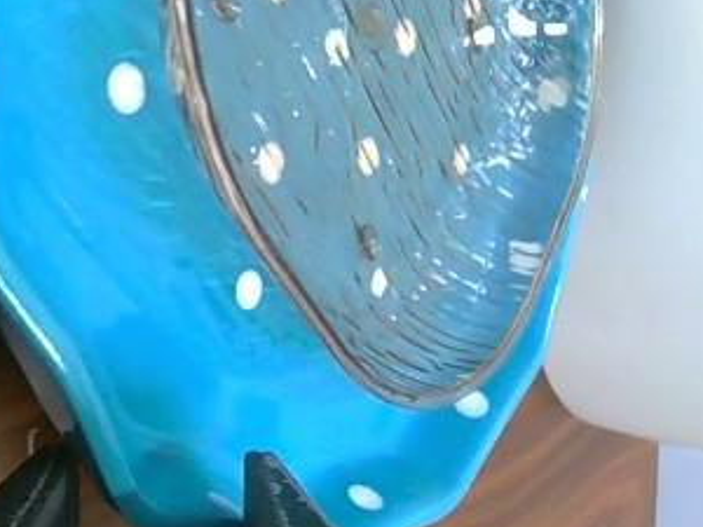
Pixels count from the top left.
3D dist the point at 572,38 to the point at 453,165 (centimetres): 5.4
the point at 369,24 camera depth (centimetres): 19.2
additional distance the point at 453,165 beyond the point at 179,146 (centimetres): 7.5
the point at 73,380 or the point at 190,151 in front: point at 73,380
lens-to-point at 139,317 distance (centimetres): 14.1
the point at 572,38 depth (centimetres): 24.8
